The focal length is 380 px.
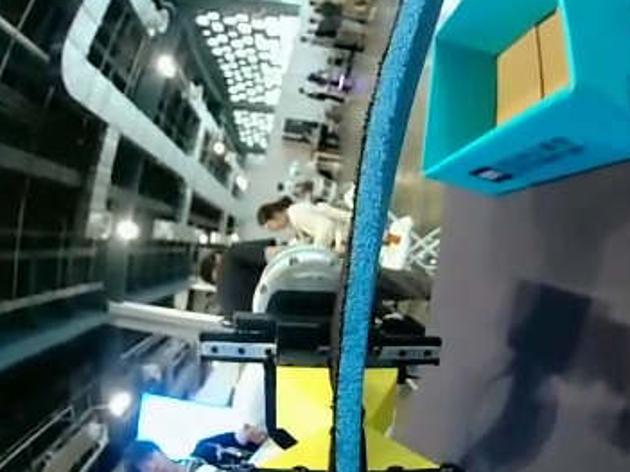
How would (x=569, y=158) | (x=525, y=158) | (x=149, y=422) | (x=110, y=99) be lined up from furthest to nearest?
1. (x=110, y=99)
2. (x=149, y=422)
3. (x=525, y=158)
4. (x=569, y=158)

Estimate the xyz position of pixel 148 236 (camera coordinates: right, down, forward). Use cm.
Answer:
(-331.2, -8.5, 701.0)

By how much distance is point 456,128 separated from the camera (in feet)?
2.015

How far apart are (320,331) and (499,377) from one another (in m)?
0.428

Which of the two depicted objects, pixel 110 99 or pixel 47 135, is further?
pixel 110 99

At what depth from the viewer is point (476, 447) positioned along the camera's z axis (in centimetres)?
50.1

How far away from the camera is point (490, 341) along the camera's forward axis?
0.538 meters

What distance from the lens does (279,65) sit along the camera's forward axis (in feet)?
24.291

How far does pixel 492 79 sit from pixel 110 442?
7439 mm

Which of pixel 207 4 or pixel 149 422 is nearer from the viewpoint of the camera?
pixel 149 422

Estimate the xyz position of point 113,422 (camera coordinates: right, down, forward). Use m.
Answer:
(-3.791, 3.223, 5.602)

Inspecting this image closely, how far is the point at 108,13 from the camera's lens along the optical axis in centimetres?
480.7

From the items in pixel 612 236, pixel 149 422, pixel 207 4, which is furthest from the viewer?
pixel 207 4

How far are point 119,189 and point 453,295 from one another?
6776mm

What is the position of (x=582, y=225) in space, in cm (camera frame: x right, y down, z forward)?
(32.0, -2.4, 37.5)

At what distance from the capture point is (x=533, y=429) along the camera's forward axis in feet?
1.243

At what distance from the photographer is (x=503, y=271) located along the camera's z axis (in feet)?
1.784

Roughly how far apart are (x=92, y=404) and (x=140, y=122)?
16.273 ft

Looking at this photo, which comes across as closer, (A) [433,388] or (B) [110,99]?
(A) [433,388]

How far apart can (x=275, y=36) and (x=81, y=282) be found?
5.863 meters

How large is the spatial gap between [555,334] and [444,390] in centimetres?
33.0

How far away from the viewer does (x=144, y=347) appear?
260.42 inches

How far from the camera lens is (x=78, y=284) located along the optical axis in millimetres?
5361
